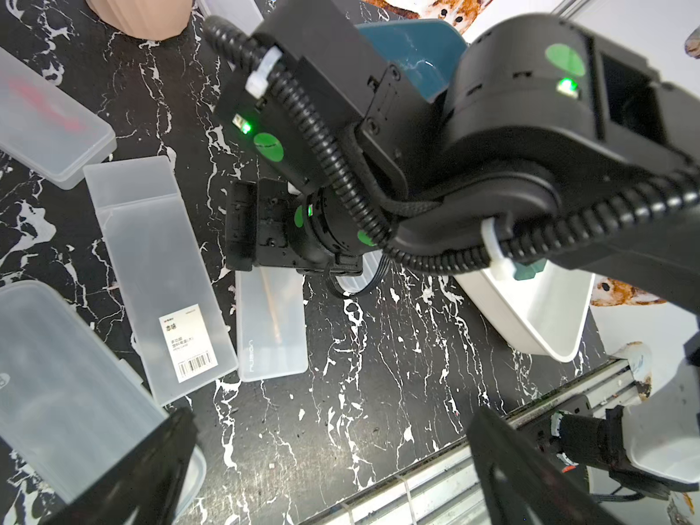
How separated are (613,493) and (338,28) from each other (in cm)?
66.8

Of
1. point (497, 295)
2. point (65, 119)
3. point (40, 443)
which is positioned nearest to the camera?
point (40, 443)

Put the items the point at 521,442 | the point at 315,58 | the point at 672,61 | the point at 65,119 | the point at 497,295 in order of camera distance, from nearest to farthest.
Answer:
the point at 521,442 → the point at 315,58 → the point at 65,119 → the point at 497,295 → the point at 672,61

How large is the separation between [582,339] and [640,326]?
15.2 cm

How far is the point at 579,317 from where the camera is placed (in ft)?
1.534

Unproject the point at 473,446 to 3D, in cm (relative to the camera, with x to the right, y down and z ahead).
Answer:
(3.8, 5.4, 9.5)

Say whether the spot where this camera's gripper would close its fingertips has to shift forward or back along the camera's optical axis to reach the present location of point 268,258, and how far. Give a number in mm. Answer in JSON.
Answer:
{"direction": "forward", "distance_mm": 108}

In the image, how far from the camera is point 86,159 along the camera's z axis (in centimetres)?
25.1

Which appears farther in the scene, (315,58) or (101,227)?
(101,227)

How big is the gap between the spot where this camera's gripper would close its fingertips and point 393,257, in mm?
59

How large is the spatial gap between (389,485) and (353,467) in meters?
0.050

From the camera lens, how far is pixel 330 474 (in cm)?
30.8

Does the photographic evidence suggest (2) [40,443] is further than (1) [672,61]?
No

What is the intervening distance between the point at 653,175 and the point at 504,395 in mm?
452

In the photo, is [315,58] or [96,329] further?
[96,329]

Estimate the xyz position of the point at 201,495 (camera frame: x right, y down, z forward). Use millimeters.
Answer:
(-129, 189, 251)

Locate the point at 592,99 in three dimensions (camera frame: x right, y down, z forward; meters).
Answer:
(0.071, -0.045, 0.090)

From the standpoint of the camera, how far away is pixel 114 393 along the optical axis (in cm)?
23.4

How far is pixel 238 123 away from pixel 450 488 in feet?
1.431

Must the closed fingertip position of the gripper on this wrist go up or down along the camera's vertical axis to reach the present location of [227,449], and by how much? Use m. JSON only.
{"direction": "down", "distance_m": 0.113}

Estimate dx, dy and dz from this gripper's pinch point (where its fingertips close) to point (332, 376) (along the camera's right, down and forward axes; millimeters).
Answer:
(-16, 72, 238)

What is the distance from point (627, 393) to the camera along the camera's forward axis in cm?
61.9

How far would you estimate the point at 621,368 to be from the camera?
0.629 m

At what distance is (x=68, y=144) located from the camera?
0.794 ft

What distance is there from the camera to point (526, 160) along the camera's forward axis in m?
0.089

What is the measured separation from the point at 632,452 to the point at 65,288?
1.939 ft

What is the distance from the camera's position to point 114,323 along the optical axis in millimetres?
249
